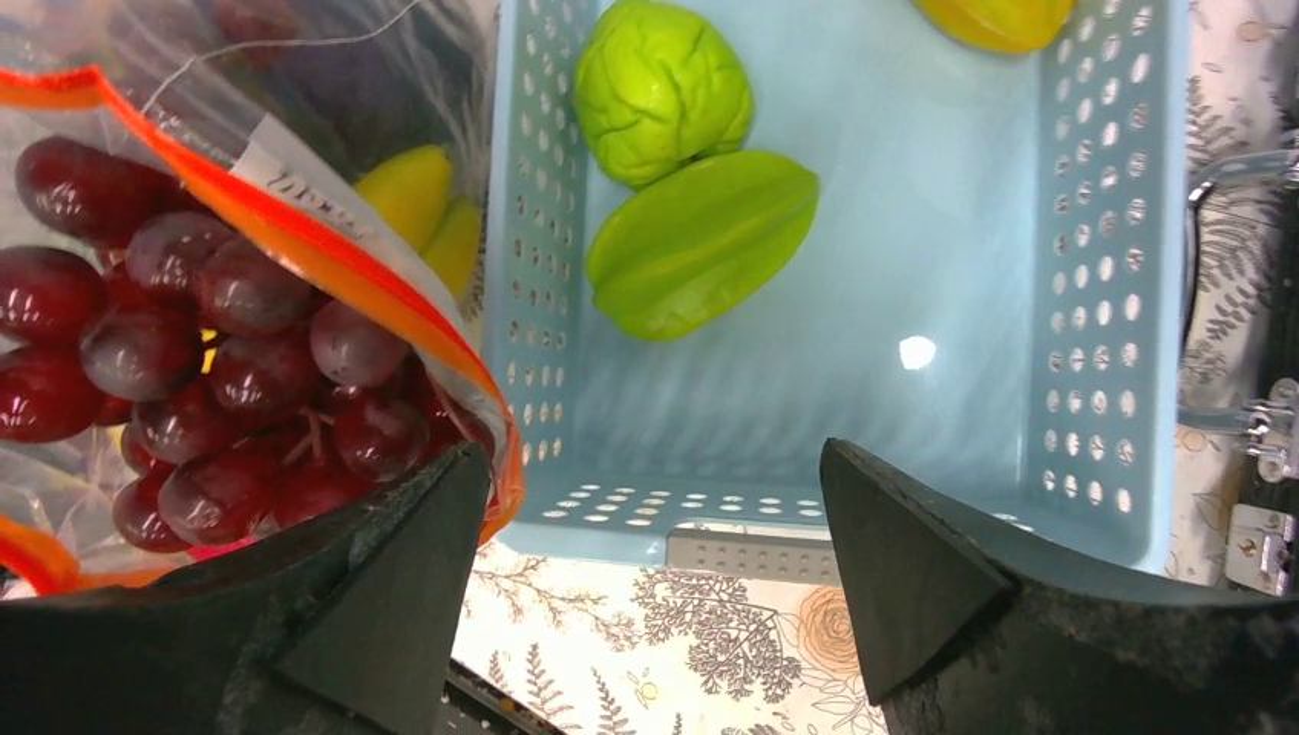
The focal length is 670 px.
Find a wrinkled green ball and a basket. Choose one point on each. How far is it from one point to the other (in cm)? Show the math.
Wrinkled green ball: at (665, 95), depth ~ 23.3 cm
Basket: at (958, 336), depth ~ 27.5 cm
Difference in the image plane ~ 14.8 cm
Depth difference = 27.5 - 23.3 = 4.2 cm
Straight-line distance = sqrt(difference in the image plane**2 + depth difference**2) = sqrt(14.8**2 + 4.2**2) = 15.4 cm
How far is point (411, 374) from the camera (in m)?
0.161
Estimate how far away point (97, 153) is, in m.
0.135
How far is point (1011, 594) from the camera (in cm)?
6.9
